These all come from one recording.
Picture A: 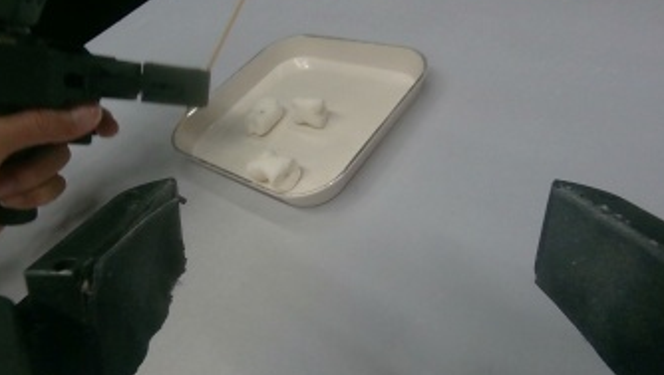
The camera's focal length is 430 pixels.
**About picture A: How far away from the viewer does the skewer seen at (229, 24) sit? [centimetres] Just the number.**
44.9

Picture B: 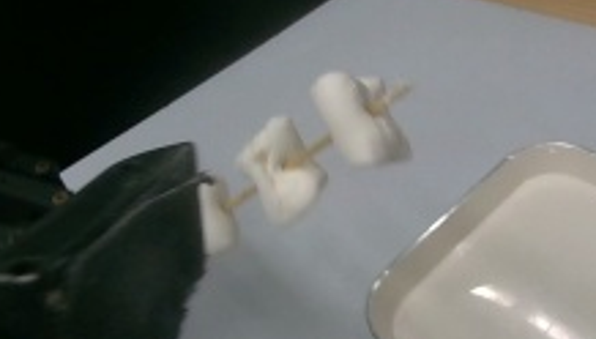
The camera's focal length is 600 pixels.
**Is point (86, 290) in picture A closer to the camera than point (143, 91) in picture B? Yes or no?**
Yes.

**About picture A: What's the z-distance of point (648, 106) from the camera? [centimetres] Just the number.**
24.6

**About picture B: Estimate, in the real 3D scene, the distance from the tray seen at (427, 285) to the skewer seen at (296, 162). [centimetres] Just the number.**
15.8

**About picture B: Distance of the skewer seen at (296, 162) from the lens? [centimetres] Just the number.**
16.8

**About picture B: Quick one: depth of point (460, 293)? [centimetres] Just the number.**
28.7

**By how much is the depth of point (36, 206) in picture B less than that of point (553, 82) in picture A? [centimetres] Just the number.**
5.0

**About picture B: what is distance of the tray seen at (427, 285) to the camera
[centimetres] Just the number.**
29.8

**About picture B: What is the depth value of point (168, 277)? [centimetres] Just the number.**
8.2

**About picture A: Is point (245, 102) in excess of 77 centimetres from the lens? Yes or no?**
No.

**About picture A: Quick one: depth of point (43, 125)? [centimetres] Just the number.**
22.7

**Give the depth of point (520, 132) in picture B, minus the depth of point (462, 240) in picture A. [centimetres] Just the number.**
13.6

